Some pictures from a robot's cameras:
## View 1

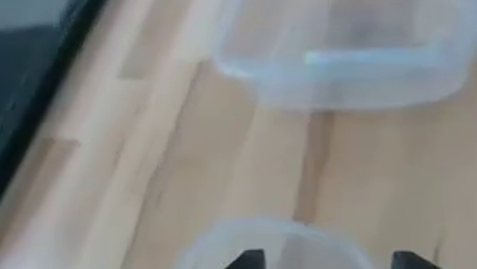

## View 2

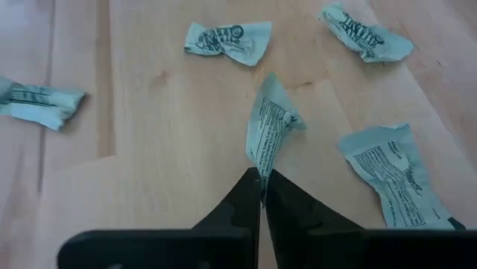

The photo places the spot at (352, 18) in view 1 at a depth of 13 in.
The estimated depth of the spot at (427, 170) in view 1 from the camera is 9 in.
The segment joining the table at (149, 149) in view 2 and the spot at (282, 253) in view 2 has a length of 4 in.
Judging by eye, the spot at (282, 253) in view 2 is 3 in from the camera.
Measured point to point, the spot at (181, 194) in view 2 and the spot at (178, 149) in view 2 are 1 in apart.
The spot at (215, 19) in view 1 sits 15 in from the camera.
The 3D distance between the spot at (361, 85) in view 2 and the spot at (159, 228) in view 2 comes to 5 in.
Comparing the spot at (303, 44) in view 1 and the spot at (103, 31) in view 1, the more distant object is the spot at (103, 31) in view 1.
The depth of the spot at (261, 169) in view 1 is 11 in.
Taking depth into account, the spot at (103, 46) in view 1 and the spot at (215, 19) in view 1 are 4 in apart.
